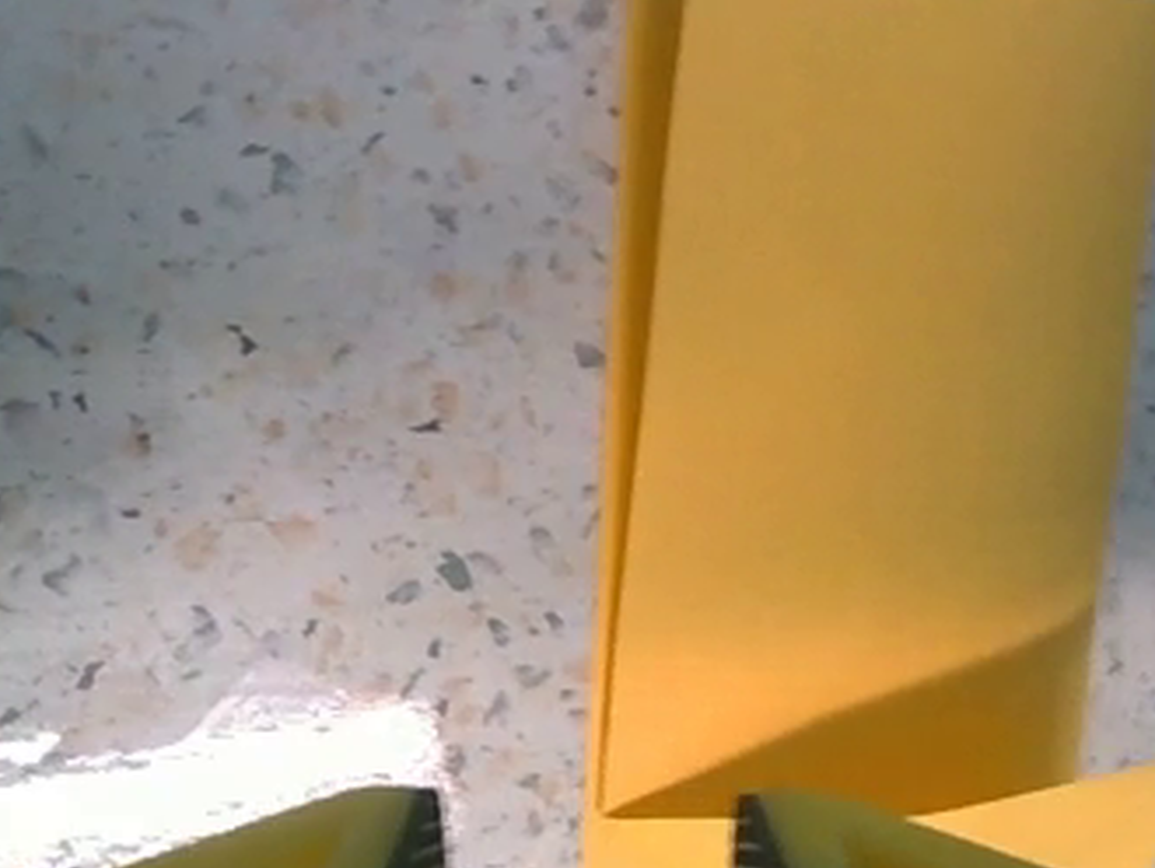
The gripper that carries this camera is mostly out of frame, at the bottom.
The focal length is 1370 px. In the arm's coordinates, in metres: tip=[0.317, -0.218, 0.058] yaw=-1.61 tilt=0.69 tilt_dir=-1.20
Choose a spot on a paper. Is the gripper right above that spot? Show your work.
Paper: pixel (887, 176)
Spot straight below the gripper: (293, 626)
Offset right in the image ≈ 0.080 m
Offset up in the image ≈ 0.039 m
Image right, in the arm's axes = (cos(yaw), sin(yaw)) = (cos(-1.61), sin(-1.61)) = (-0.039, -0.999)
Image up, in the arm's axes = (-sin(yaw), cos(yaw)) = (0.999, -0.039)
Move = offset right * image right + offset up * image up = 0.080 * (-0.039, -0.999) + 0.039 * (0.999, -0.039) = (0.036, -0.081) m
Target = tip + move = (0.317, -0.218) + (0.036, -0.081) = (0.353, -0.299) m
Distance to move = sqrt(0.036^2 + (-0.081)^2) = 0.089 m
Lined up (within 0.02 m)? 0.089 >= 0.02, so no
